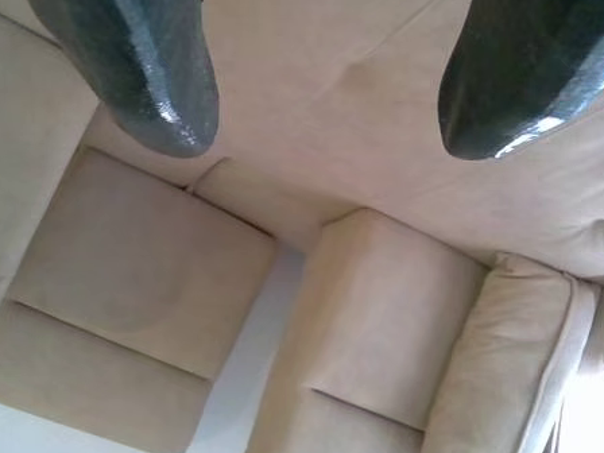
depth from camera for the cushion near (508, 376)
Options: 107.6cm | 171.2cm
107.6cm
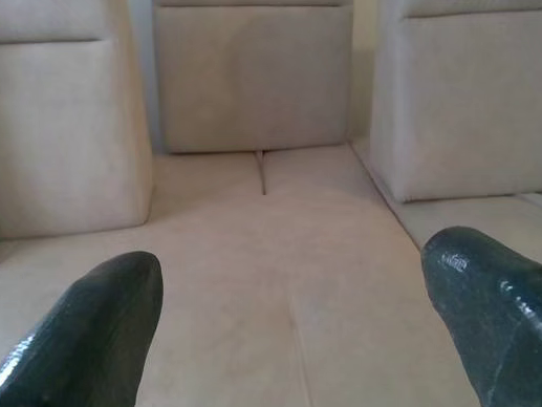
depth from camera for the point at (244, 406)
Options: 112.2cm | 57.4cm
57.4cm
